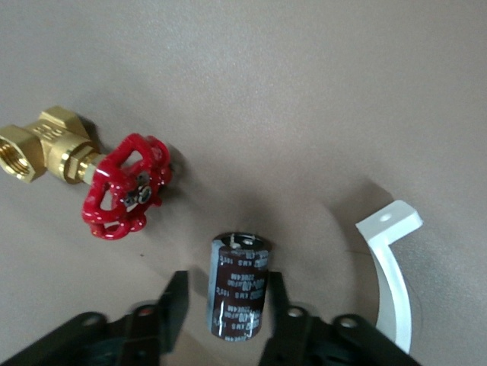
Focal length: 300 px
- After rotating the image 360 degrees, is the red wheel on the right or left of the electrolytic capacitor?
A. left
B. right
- A
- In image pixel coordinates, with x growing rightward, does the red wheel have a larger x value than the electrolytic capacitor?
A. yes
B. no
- B
